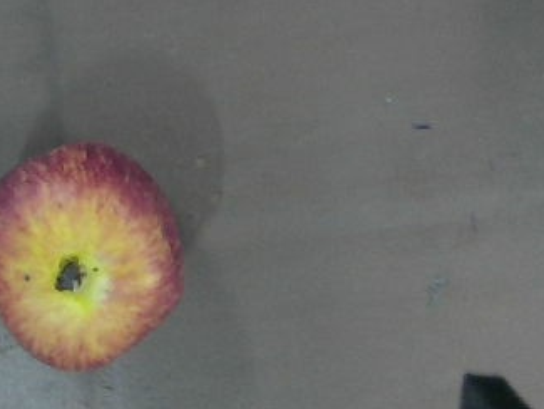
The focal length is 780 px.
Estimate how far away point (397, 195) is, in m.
0.29
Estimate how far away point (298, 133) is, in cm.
28.6
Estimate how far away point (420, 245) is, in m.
0.29
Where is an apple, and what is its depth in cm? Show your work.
Pixel: (81, 252)
Endpoints: (21, 164), (139, 341)
Apparent size = sqrt((139 - 21)^2 + (341 - 164)^2) = 213 px
Physical size: about 6.4 cm
Distance = focal length * physical size / apparent size = 780 * 6.4 / 213 = 23.4 cm
